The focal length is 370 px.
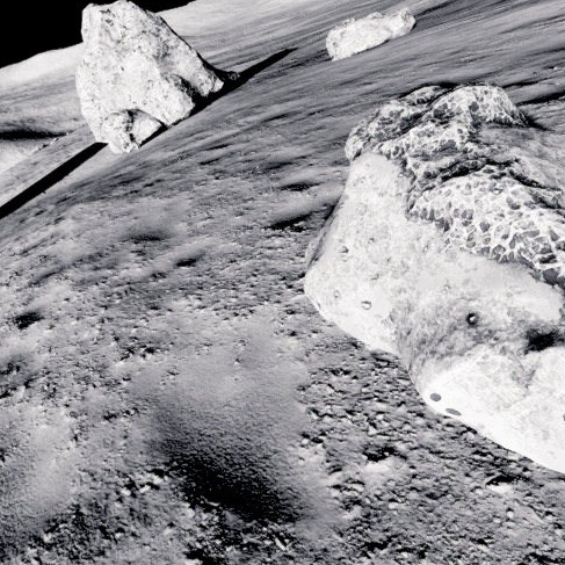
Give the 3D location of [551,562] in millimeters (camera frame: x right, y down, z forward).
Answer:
(1121, 1173, 1708)

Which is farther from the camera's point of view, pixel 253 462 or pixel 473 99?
pixel 473 99

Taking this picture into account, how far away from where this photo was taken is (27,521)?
2365 millimetres

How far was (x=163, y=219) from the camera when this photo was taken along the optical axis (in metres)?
5.91

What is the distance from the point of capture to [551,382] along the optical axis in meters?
1.75

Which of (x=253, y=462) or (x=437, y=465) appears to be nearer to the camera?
(x=437, y=465)

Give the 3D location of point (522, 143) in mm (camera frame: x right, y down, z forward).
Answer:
(1526, -901, 2500)

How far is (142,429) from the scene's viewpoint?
8.92 ft

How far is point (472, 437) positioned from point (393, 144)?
2007mm

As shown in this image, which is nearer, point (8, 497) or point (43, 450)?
point (8, 497)

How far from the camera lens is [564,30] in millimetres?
8090

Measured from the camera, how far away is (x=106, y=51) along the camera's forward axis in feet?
50.0

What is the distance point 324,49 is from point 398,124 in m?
21.2

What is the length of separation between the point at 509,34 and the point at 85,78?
611 inches

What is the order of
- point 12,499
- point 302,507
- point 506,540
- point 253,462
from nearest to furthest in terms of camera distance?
1. point 506,540
2. point 302,507
3. point 253,462
4. point 12,499

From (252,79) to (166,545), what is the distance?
22.3 metres

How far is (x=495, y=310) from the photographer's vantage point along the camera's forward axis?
199cm

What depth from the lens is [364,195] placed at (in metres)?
2.85

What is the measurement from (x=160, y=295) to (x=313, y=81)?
433 inches

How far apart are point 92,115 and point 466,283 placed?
1886 cm

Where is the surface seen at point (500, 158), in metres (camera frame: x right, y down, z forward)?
(1.31, -0.76, 2.36)

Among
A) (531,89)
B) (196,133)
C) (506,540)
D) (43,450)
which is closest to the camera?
(506,540)

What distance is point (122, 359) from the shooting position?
11.1 ft
